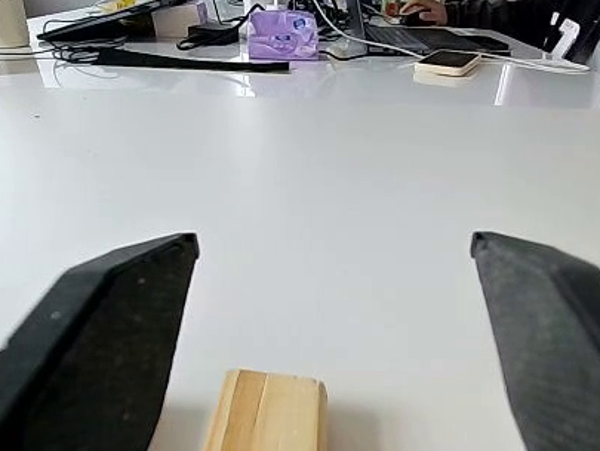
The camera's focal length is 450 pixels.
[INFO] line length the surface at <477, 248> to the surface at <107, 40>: 854 millimeters
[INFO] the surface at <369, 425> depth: 157 millimeters
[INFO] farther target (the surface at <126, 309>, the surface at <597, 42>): the surface at <597, 42>
